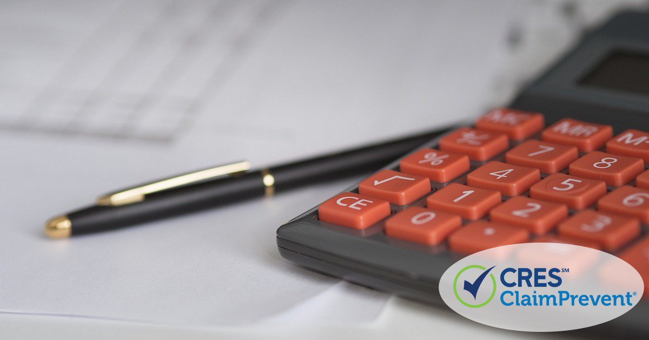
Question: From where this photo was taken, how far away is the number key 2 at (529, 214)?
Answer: Approximately 217mm.

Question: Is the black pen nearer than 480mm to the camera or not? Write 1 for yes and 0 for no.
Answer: 1

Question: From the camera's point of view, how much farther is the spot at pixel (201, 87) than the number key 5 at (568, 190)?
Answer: Approximately 131mm.

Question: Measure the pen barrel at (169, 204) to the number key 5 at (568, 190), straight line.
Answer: Approximately 99mm.

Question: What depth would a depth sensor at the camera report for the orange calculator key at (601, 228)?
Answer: Approximately 209mm.

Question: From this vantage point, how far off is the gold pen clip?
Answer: Approximately 266mm.

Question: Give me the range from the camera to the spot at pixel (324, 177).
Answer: Approximately 279mm.

